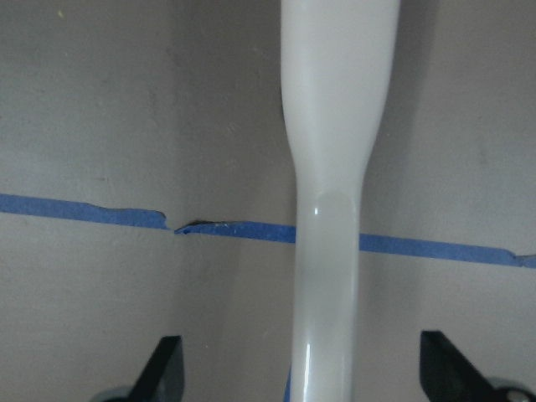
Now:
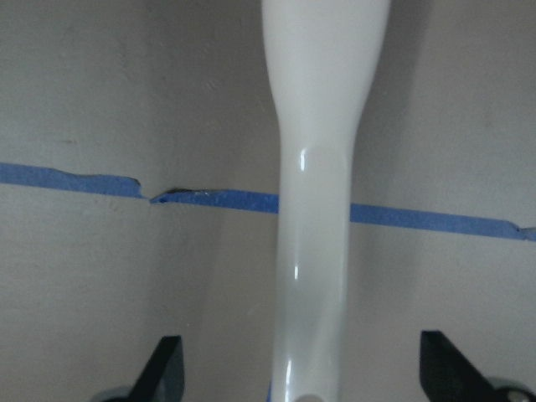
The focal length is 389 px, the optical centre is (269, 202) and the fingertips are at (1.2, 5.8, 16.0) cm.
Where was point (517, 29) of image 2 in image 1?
[508, 77]
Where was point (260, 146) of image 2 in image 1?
[275, 183]
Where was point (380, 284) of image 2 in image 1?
[387, 308]
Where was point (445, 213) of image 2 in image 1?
[445, 242]
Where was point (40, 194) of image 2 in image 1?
[75, 226]
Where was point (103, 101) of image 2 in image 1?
[134, 143]
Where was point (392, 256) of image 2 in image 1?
[397, 282]
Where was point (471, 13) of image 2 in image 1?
[465, 63]
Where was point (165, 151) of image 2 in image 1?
[189, 186]
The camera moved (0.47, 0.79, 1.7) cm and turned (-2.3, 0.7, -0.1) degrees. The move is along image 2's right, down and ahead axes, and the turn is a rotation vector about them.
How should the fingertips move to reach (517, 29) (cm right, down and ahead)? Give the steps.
Match in image 1: (508, 77)
Lens distortion: small
Without the rotation = (508, 77) rotated by (2.3, -0.7, 0.1) degrees = (505, 61)
Parallax in y = 61 − 29 = 32 px
Pixels from centre = 61 − 202 = -141 px
Depth = (focal length × move down − pixels from centre × move ahead) ÷ parallax = (389 × 0.79 − (-141) × 1.7) ÷ 32 = (307.31 − (-239.7)) ÷ 32 = 547.01 ÷ 32 = 17.1 cm
Right of the camera = (x − centre x) × depth ÷ focal length = (517 − 269) × 17.1 ÷ 389 = 10.9 cm
Down from the camera = (y − centre y) × depth ÷ focal length = (29 − 202) × 17.1 ÷ 389 = -7.6 cm
From the fingertips = (right, down, depth) − fingertips = (10.9, -7.6, 17.1) − (1.2, 5.8, 16.0) = (9.7, -13.4, 1.1) cm
Would the fingertips close on that exact spot? no
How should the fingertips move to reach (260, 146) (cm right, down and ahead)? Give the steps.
Match in image 1: (275, 183)
Lens distortion: small
Without the rotation = (275, 183) rotated by (2.3, -0.7, 0.1) degrees = (270, 167)
Parallax in y = 167 − 146 = 21 px
Pixels from centre = 167 − 202 = -35 px
Depth = (focal length × move down − pixels from centre × move ahead) ÷ parallax = (389 × 0.79 − (-35) × 1.7) ÷ 21 = (307.31 − (-59.5)) ÷ 21 = 366.81 ÷ 21 = 17.5 cm
Right of the camera = (x − centre x) × depth ÷ focal length = (260 − 269) × 17.5 ÷ 389 = -0.4 cm
Down from the camera = (y − centre y) × depth ÷ focal length = (146 − 202) × 17.5 ÷ 389 = -2.5 cm
From the fingertips = (right, down, depth) − fingertips = (-0.4, -2.5, 17.5) − (1.2, 5.8, 16.0) = (-1.6, -8.3, 1.5) cm
Would the fingertips close on that exact spot? no
